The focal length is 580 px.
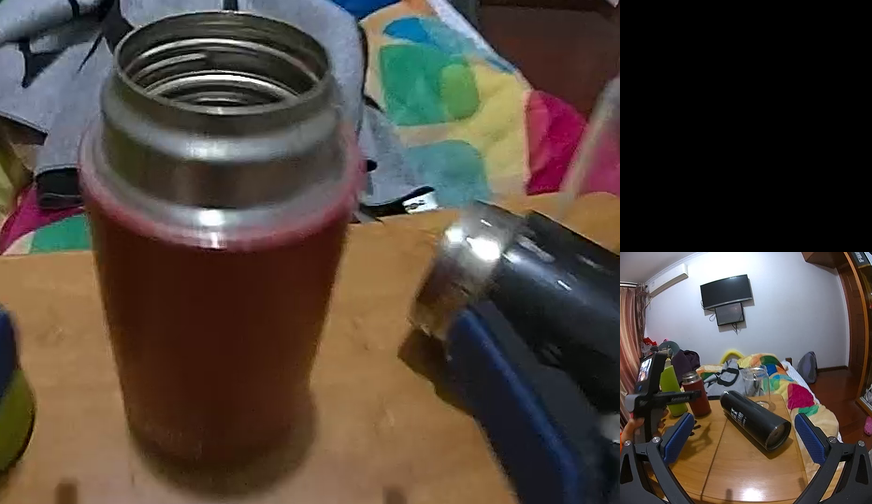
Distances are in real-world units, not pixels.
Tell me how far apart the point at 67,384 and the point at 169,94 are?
5.06 inches

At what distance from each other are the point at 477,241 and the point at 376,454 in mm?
78

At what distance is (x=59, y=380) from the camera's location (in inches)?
7.38

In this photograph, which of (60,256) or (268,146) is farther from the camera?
(60,256)

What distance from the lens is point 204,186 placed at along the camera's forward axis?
0.096m

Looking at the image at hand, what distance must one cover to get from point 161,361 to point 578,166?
7.00 inches

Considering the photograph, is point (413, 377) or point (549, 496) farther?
point (413, 377)

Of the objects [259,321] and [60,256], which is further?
[60,256]

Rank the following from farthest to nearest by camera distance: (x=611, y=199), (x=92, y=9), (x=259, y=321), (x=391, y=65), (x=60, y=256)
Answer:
(x=391, y=65), (x=92, y=9), (x=60, y=256), (x=611, y=199), (x=259, y=321)

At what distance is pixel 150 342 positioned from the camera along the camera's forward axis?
12.5 centimetres

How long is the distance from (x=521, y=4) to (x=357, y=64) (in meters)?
2.012

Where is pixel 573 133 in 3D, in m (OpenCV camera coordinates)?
(0.248, -0.100, 0.488)

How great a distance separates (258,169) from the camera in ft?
0.319

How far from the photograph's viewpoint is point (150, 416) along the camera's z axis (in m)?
0.154

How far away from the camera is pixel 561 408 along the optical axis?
0.082 m

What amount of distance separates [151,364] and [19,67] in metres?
0.327

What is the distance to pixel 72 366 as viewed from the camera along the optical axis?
0.192 m

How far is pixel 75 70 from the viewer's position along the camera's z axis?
0.361 meters

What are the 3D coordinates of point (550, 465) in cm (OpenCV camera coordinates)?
(3.6, 3.3, 7.6)

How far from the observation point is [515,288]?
6.80 inches

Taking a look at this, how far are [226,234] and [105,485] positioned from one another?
0.373 feet

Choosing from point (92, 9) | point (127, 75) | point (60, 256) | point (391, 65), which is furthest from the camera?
point (391, 65)

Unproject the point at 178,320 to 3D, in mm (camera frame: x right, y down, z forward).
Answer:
(-26, 14, 115)
